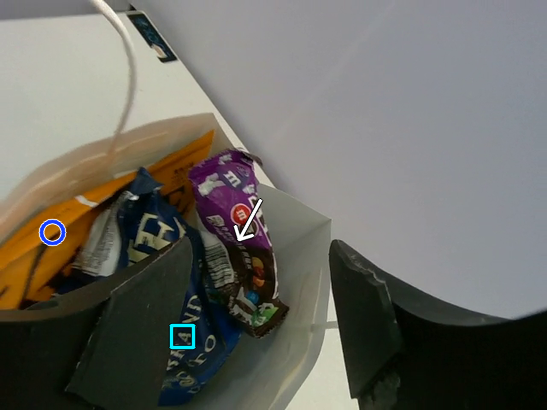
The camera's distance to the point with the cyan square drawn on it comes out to 0.17 metres.
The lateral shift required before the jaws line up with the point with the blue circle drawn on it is 0.10 metres to the left.
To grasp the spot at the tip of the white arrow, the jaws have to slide left.
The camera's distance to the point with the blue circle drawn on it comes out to 0.15 metres.
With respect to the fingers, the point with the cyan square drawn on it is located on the left.
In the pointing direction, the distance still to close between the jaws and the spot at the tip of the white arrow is 0.02 metres.
